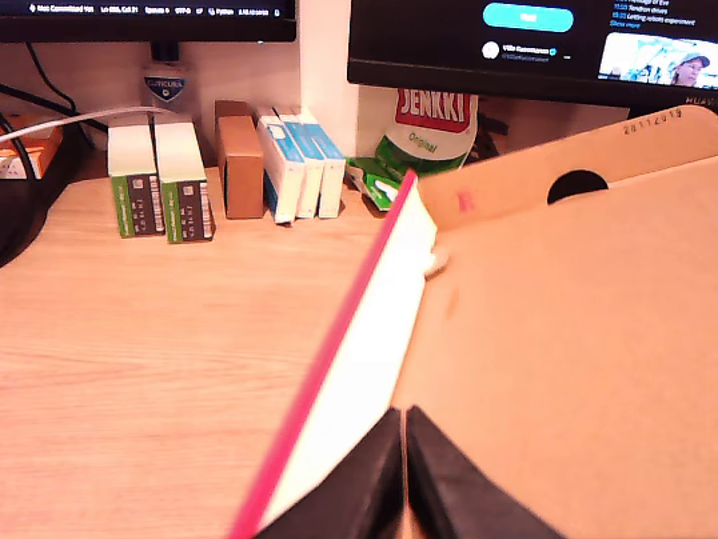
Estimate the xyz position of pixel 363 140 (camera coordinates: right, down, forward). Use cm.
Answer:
(0.5, -13.1, 61.9)

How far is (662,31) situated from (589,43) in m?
0.053

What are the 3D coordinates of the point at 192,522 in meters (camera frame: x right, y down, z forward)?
(-0.069, 0.106, 0.252)

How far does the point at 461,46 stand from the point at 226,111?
9.08 inches

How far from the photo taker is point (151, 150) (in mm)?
484

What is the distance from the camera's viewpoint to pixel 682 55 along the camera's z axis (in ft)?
1.477

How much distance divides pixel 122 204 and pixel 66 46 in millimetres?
200

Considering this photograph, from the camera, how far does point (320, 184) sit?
0.502m

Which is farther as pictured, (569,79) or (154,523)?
(569,79)

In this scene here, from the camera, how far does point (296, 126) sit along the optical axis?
556 millimetres

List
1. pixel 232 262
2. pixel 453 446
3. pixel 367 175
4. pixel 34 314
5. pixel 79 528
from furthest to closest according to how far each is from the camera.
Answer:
pixel 367 175 > pixel 232 262 > pixel 34 314 > pixel 79 528 > pixel 453 446

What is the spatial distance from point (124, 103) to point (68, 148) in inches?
2.70

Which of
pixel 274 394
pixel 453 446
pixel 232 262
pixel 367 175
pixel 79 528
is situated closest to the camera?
pixel 453 446

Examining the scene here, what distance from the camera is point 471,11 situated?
1.476 feet

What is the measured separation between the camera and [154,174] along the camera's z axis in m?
0.442

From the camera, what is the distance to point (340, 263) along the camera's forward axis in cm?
45.2

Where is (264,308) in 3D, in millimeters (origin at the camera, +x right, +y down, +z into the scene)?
(-61, 26, 394)

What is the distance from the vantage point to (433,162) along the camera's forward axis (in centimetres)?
56.6

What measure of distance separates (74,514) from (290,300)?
0.185m

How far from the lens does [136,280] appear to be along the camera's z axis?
0.413 m

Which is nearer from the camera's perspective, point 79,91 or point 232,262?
point 232,262

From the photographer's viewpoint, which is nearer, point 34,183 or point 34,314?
point 34,314

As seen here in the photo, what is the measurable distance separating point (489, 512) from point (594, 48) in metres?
0.448
